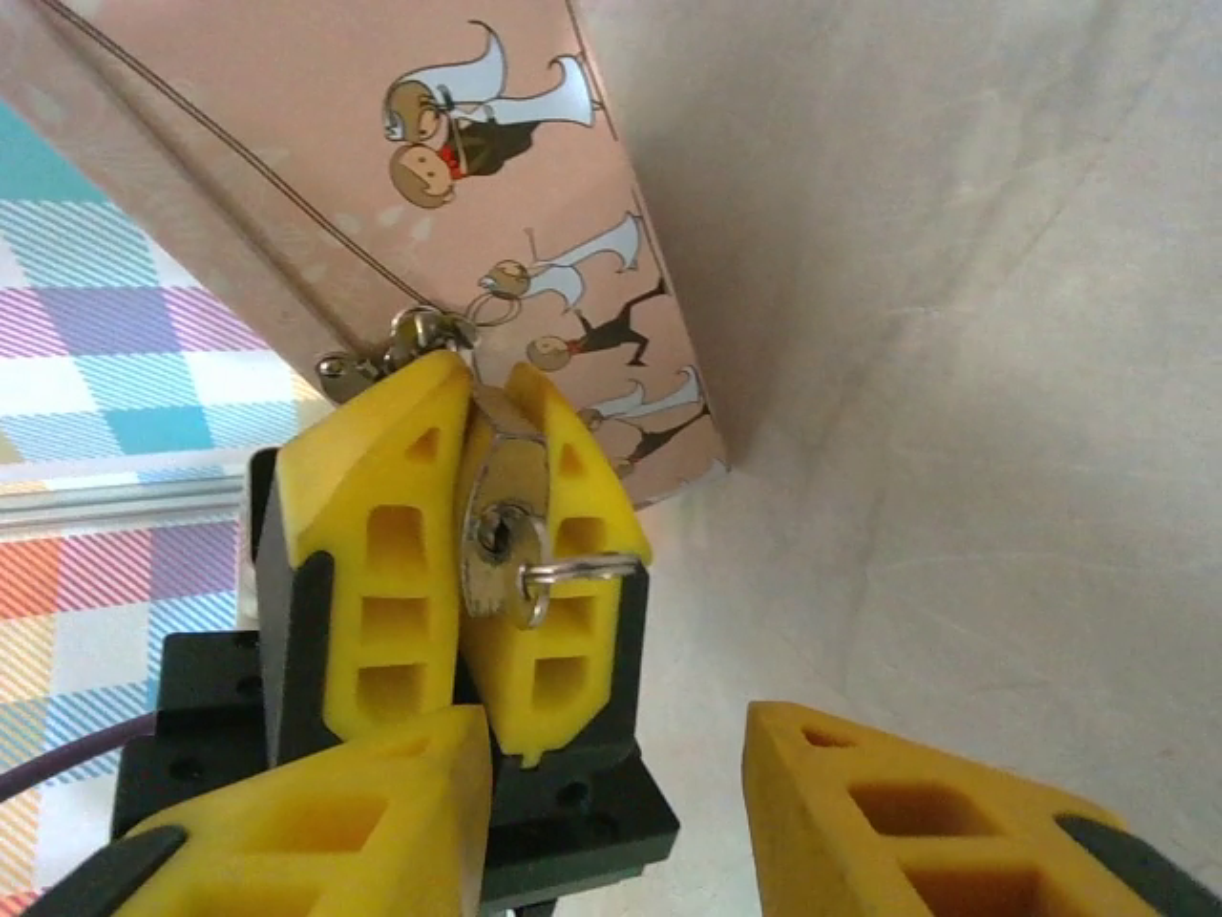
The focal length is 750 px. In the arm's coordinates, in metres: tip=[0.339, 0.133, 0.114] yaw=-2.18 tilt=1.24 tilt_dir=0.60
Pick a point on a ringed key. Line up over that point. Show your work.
Ringed key: at (524, 597)
Where the gripper would land: (1180, 633)
Gap right in the picture ~ -0.024 m
Gap up in the picture ~ 0.012 m
Picture right, in the arm's axes = (cos(yaw), sin(yaw)) = (cos(-2.18), sin(-2.18)) = (-0.572, -0.820)
Picture up, in the arm's axes = (-sin(yaw), cos(yaw)) = (0.820, -0.572)
Move = gap right * picture right + gap up * picture up = -0.024 * (-0.572, -0.820) + 0.012 * (0.820, -0.572) = (0.024, 0.013) m
Goal = tip + move = (0.339, 0.133) + (0.024, 0.013) = (0.363, 0.146) m
Length of the move = sqrt(0.024**2 + 0.013**2) = 0.027 m
Lined up before moving (within 0.02 m)? 0.027 >= 0.02, so no
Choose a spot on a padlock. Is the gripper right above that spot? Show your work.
Padlock: at (503, 488)
Where the gripper would land: (1180, 633)
Gap right in the picture ~ -0.026 m
Gap up in the picture ~ 0.028 m
Picture right, in the arm's axes = (cos(yaw), sin(yaw)) = (cos(-2.18), sin(-2.18)) = (-0.572, -0.820)
Picture up, in the arm's axes = (-sin(yaw), cos(yaw)) = (0.820, -0.572)
Move = gap right * picture right + gap up * picture up = -0.026 * (-0.572, -0.820) + 0.028 * (0.820, -0.572) = (0.038, 0.005) m
Goal = tip + move = (0.339, 0.133) + (0.038, 0.005) = (0.377, 0.138) m
Length of the move = sqrt(0.038**2 + 0.005**2) = 0.038 m
Lined up (within 0.02 m)? 0.038 >= 0.02, so no
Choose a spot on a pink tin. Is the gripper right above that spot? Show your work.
Pink tin: at (382, 113)
Where the gripper would land: (1180, 633)
Gap right in the picture ~ -0.057 m
Gap up in the picture ~ 0.090 m
Picture right, in the arm's axes = (cos(yaw), sin(yaw)) = (cos(-2.18), sin(-2.18)) = (-0.572, -0.820)
Picture up, in the arm's axes = (-sin(yaw), cos(yaw)) = (0.820, -0.572)
Move = gap right * picture right + gap up * picture up = -0.057 * (-0.572, -0.820) + 0.090 * (0.820, -0.572) = (0.106, -0.005) m
Goal = tip + move = (0.339, 0.133) + (0.106, -0.005) = (0.445, 0.128) m
Length of the move = sqrt(0.106**2 + (-0.005)**2) = 0.106 m
Lined up (within 0.02 m)? 0.106 >= 0.02, so no
